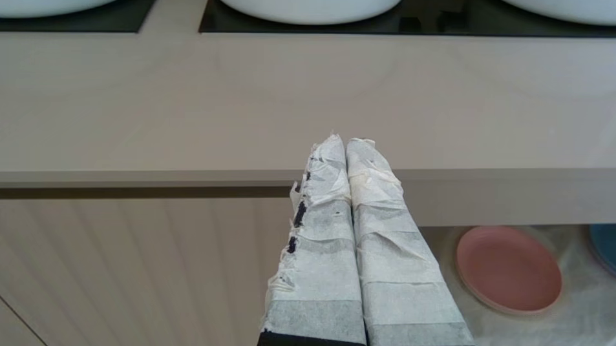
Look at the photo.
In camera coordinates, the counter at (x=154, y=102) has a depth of 46.7 centimetres.
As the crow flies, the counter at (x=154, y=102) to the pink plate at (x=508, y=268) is 70.6 centimetres.
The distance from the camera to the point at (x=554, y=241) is 85.2 centimetres.
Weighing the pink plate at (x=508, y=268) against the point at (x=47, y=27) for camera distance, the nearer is the point at (x=47, y=27).
